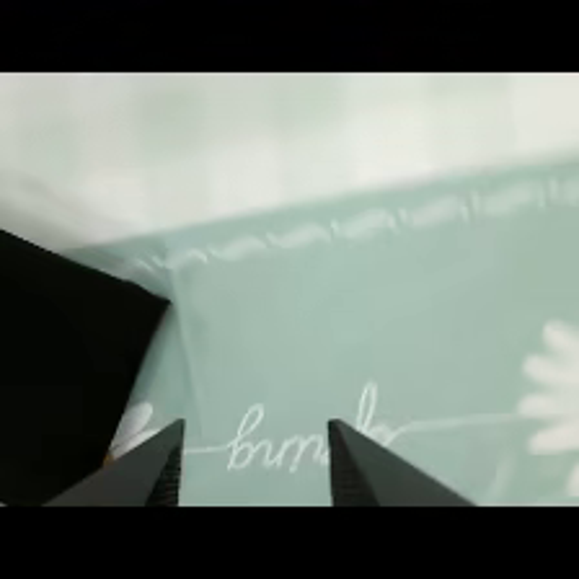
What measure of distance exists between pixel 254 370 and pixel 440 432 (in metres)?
0.11

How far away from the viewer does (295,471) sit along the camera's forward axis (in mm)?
348

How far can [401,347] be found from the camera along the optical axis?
0.32 m

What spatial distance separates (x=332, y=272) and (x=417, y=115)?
9.3 cm

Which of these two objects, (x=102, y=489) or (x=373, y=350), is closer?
(x=102, y=489)

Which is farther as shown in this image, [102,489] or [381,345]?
[381,345]

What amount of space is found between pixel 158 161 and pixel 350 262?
12.8 centimetres

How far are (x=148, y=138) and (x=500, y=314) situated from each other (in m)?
0.22

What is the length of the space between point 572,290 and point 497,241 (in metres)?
0.04

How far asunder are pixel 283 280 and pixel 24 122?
0.629ft

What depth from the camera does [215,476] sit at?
364 millimetres

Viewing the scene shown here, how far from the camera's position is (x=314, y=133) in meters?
0.33

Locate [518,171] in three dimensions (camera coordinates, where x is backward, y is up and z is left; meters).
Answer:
(-0.296, 0.075, -0.133)

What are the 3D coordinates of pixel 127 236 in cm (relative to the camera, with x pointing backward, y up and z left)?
(-36.2, 5.2, 7.5)

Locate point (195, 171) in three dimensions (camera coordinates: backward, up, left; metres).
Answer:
(-0.345, 0.087, 0.033)

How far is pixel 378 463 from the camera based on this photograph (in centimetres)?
15.5

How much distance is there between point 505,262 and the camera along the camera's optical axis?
300 millimetres

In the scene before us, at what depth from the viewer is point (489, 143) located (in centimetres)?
29.8

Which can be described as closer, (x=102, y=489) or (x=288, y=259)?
(x=102, y=489)

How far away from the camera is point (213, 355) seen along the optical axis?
35.5 centimetres

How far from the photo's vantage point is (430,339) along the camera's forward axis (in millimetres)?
315
